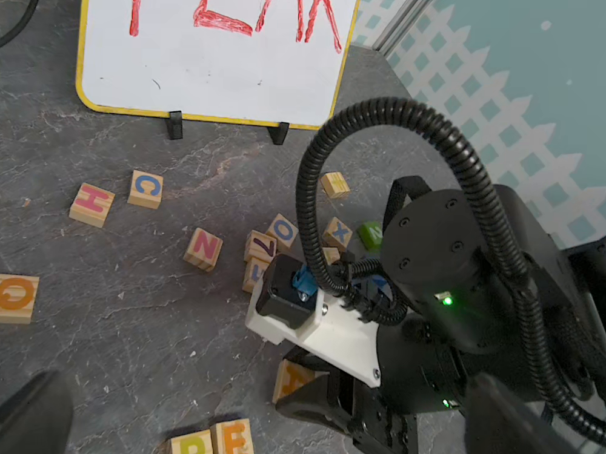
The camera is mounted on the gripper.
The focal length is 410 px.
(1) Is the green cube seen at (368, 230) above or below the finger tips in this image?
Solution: Above.
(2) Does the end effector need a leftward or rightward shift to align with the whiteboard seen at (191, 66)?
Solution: Left.
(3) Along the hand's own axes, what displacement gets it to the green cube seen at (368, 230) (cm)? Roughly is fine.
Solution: Right by 14 cm, down by 21 cm, forward by 37 cm.
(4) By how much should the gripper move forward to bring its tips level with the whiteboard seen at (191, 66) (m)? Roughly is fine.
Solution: 0.39 m.
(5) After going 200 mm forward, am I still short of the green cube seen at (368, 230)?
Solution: Yes.
